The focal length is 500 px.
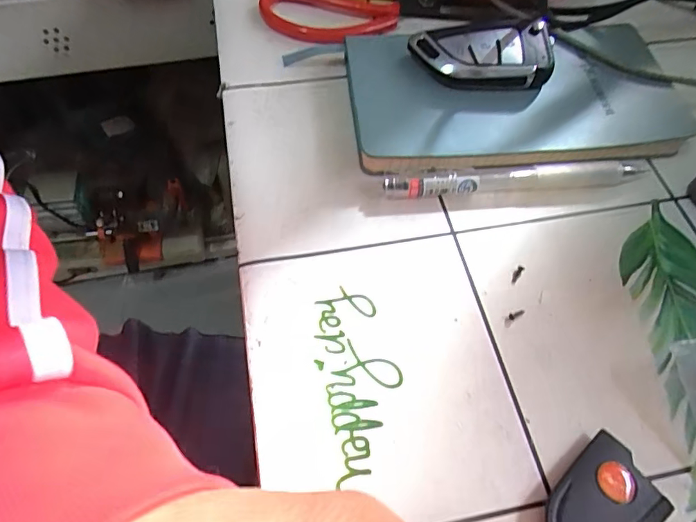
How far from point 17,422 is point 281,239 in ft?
0.473

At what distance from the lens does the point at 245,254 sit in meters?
0.231

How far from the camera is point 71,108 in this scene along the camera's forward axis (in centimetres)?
92.2

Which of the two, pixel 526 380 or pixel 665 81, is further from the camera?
pixel 665 81

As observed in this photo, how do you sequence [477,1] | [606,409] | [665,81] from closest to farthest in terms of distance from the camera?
[606,409] < [665,81] < [477,1]

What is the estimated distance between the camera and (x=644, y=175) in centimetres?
25.7

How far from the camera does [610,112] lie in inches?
10.36

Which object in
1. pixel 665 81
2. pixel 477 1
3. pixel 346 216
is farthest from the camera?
pixel 477 1

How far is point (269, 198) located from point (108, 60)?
0.514 meters

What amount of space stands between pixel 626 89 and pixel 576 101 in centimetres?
3.2

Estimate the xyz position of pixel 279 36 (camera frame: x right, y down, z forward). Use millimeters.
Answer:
(-44, -144, 319)

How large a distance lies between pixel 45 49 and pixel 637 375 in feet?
2.296

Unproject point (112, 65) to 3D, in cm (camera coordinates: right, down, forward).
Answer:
(-30.4, -25.1, 63.9)

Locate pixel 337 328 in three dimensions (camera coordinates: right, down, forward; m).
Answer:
(-0.005, 0.029, 0.213)

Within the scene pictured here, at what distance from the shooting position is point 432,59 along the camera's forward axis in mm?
270

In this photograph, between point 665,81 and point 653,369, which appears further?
point 665,81

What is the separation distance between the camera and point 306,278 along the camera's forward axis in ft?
0.741

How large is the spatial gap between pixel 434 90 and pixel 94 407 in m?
0.226

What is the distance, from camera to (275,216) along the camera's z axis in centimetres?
24.2

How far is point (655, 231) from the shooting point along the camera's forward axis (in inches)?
9.56

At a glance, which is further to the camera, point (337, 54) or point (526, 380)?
point (337, 54)

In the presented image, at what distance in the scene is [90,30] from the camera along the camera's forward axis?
58.7cm

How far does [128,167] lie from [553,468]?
100.6 centimetres
